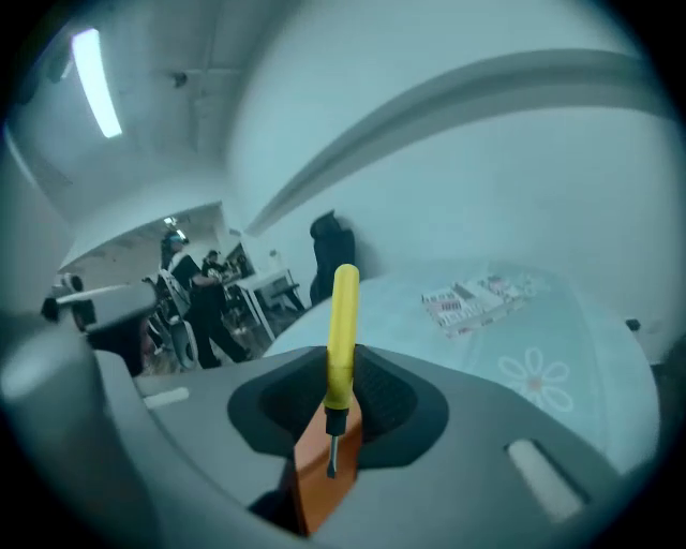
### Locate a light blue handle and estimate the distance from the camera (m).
light blue handle not visible

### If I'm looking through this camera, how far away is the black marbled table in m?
no black marbled table in this image

### At which pixel can you see the yellow handle, and how far away, in m?
[343, 322], 0.108 metres

### Give a pixel on a desk, and its distance along the optical axis in m.
[264, 280], 1.803 metres

